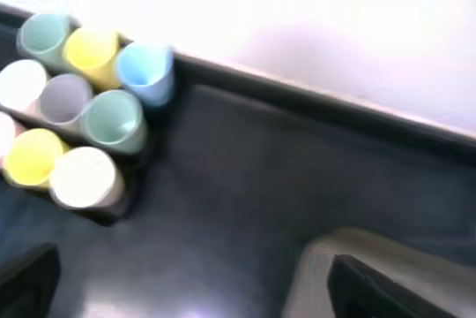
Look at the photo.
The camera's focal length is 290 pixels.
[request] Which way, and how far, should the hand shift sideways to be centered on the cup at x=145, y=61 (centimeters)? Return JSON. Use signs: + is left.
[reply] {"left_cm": 8.7}
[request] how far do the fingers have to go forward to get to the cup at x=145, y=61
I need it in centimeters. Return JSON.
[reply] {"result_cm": 31.7}
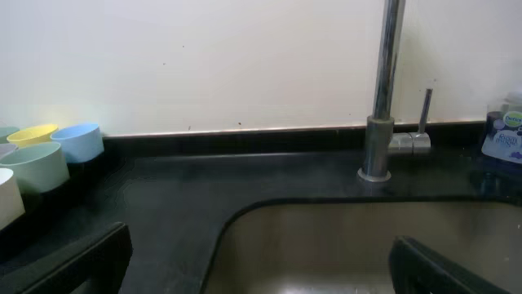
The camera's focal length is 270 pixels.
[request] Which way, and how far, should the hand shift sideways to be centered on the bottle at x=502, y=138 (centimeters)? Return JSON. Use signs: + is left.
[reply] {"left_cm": -30.6}
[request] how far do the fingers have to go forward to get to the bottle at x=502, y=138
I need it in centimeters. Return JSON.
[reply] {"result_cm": 25.5}
